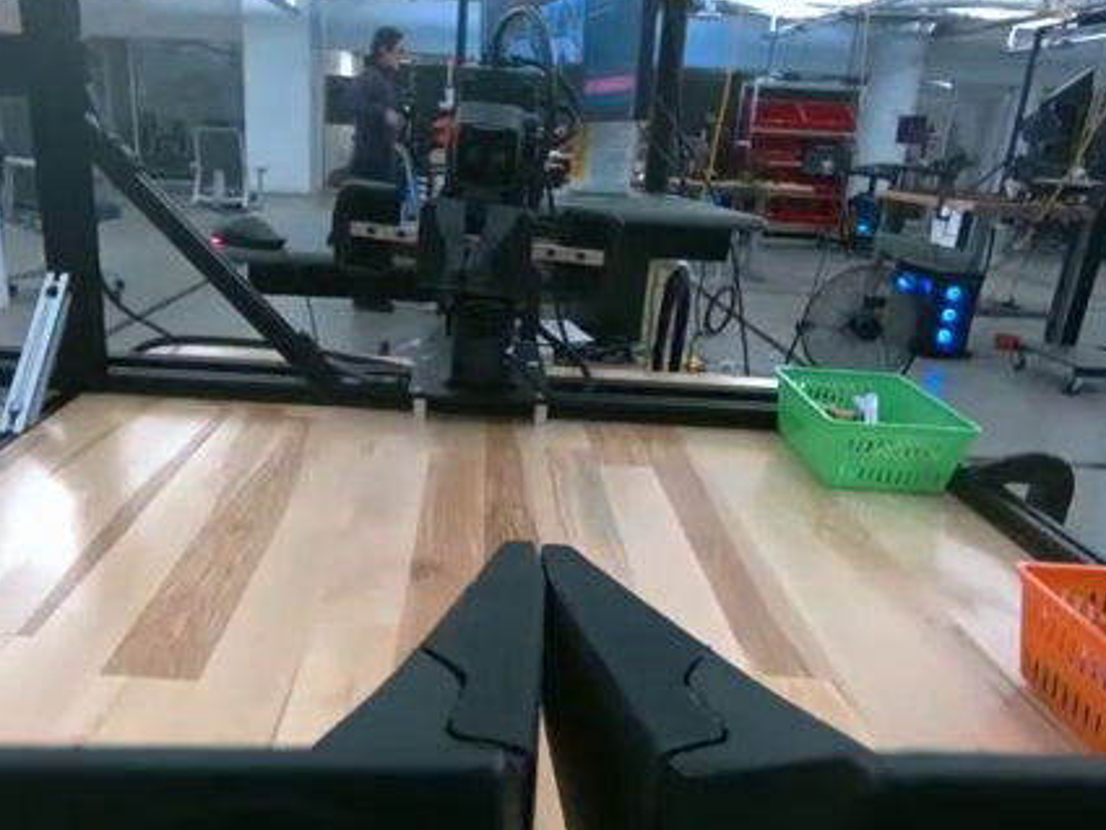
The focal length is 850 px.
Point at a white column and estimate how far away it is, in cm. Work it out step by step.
Location: (282, 53)
Endpoints: (245, 93), (316, 93)
Size in the image = 316 - 245 = 71 px
Real size: about 40.2 cm
Depth = focal length * real size / size in the image = 850 * 40.2 / 71 = 481.3 cm
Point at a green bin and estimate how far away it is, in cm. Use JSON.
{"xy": [901, 454], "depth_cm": 62.7}
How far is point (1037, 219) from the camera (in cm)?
447.2
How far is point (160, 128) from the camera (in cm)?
486.5
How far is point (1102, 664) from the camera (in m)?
0.354
